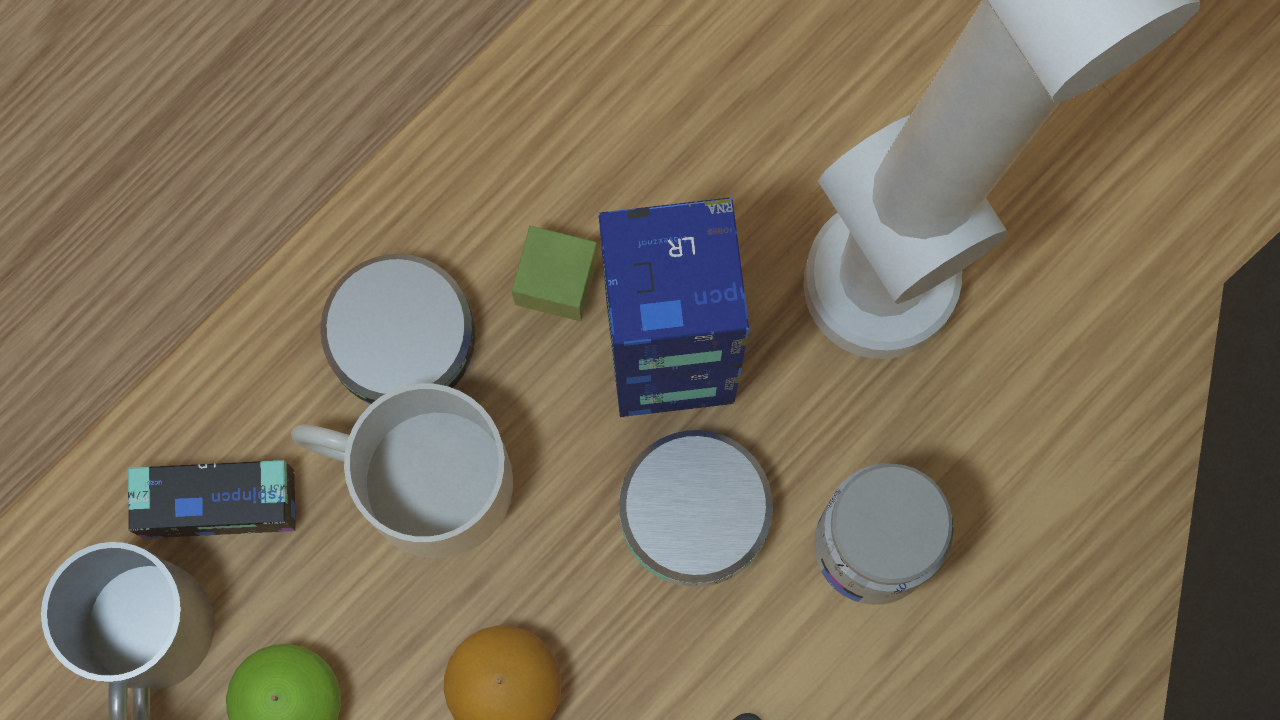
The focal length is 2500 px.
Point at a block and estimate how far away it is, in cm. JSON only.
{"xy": [555, 273], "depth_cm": 139.8}
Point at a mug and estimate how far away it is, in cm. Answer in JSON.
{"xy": [423, 468], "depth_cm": 141.4}
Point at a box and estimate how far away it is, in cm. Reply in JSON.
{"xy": [211, 499], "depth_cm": 137.4}
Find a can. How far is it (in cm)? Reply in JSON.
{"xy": [397, 326], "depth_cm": 139.7}
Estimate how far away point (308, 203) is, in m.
2.22
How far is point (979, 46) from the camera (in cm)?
101.5
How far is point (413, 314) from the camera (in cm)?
139.8
